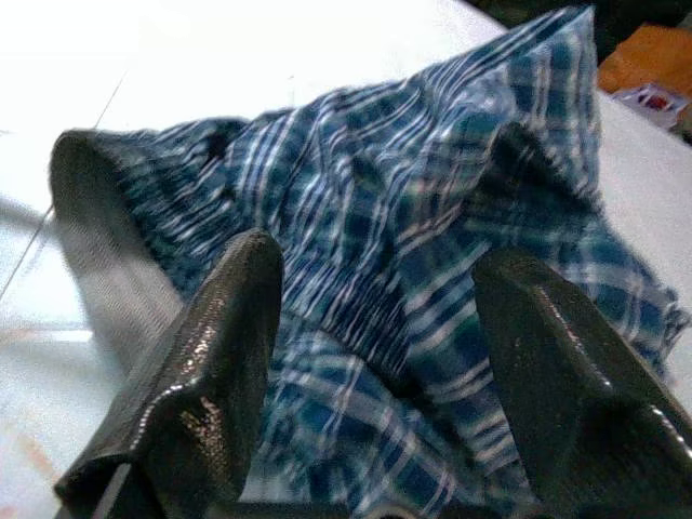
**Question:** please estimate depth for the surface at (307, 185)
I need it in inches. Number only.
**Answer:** 7.2

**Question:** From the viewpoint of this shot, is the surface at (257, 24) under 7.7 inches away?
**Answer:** No

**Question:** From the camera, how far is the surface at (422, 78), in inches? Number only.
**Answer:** 8.1

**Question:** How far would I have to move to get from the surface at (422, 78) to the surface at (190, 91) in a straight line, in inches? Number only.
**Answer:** 6.5

